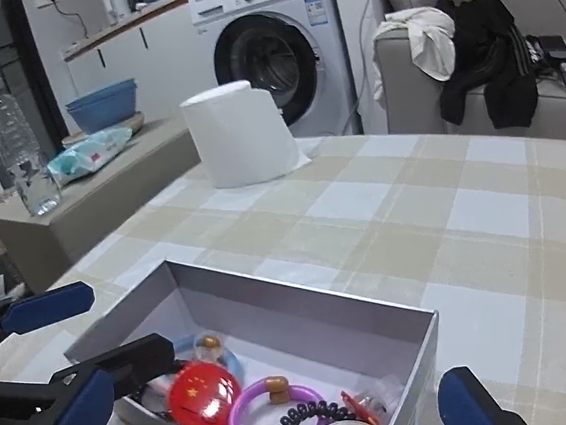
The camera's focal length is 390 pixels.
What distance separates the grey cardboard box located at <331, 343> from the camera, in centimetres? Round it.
21 centimetres
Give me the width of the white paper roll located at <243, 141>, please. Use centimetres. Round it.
12 centimetres
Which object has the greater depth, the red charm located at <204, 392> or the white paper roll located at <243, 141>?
the white paper roll
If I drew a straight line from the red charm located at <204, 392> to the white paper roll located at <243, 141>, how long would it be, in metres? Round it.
0.34 metres
